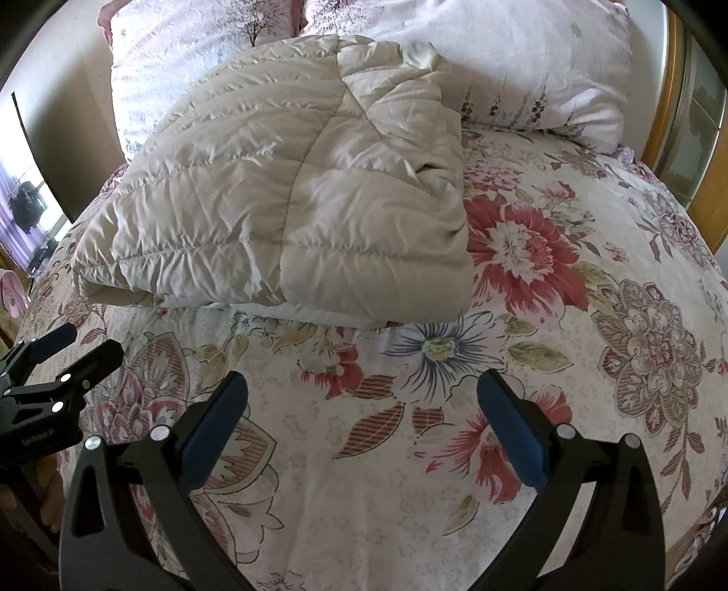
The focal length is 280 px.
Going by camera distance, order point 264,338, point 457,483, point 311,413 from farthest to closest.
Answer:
point 264,338 → point 311,413 → point 457,483

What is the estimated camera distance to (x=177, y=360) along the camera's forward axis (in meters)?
0.145

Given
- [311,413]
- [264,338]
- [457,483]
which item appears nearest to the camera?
[457,483]

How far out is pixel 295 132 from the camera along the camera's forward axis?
0.128m

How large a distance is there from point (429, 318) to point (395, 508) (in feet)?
0.289

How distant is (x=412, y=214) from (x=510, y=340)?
0.088m

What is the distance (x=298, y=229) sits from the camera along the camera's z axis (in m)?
0.113

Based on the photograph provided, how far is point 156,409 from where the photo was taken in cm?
12.5

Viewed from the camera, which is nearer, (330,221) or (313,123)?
(330,221)

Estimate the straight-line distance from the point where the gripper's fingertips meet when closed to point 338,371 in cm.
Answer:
1.6

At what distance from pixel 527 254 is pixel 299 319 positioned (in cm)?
15.8

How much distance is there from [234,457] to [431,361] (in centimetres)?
11.1

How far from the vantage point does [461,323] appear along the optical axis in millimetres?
148

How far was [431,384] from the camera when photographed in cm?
13.0

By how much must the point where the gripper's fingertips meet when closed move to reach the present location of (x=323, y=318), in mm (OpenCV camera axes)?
(-20, -26, 8)

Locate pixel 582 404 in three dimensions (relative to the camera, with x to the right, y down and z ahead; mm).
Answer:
(121, 59, 111)

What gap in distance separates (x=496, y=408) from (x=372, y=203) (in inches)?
3.76

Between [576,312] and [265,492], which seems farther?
[576,312]

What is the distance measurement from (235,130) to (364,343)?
0.448 ft

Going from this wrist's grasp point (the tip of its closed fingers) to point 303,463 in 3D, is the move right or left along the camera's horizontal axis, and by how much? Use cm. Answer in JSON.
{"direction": "left", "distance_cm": 2.8}

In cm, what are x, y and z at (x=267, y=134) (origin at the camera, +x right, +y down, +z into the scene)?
(-4.9, -8.5, 12.2)

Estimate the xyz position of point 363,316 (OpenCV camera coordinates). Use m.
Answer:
(0.001, 0.008, 0.126)

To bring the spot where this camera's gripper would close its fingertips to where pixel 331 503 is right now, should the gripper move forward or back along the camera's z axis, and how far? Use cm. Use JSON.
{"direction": "back", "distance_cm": 3.1}

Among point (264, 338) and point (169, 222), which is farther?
point (264, 338)

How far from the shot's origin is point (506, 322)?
5.73 inches

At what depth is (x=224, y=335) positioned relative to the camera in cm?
15.4

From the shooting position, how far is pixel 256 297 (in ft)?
0.372
